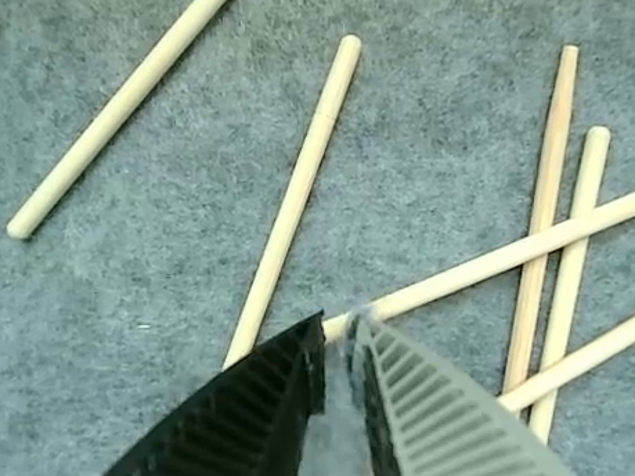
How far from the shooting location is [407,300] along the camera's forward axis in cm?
15.7

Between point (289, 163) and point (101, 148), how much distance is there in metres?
0.047

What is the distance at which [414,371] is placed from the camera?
4.50 inches

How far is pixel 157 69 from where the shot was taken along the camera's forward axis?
153 mm

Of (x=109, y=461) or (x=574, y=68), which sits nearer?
(x=574, y=68)

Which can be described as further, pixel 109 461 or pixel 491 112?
pixel 109 461

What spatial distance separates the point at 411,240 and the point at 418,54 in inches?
1.79

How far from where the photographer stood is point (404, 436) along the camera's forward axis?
9.6 centimetres

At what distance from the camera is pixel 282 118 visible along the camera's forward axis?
0.156 metres

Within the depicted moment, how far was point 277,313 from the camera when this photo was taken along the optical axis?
0.537 feet

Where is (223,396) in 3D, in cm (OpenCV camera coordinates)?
(-1.6, 2.7, 10.9)

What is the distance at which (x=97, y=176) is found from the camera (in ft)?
0.530

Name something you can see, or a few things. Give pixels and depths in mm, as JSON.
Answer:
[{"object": "single stick", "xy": [298, 184], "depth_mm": 155}]

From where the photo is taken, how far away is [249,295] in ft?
0.523

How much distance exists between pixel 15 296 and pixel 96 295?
0.021 m

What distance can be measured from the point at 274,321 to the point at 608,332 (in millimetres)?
86

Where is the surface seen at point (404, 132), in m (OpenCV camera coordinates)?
(0.022, -0.026, 0.153)
